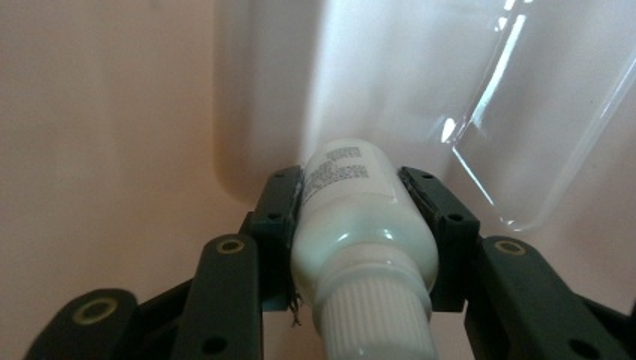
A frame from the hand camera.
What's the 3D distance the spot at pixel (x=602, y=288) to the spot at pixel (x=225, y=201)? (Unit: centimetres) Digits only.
18.3
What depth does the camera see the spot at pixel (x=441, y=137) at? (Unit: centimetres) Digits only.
12.5
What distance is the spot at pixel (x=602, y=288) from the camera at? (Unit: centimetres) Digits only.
15.6
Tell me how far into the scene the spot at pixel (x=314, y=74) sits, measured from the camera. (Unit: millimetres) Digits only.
117
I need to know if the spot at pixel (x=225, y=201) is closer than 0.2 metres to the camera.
yes
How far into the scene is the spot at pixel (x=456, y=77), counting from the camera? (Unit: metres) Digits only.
0.114
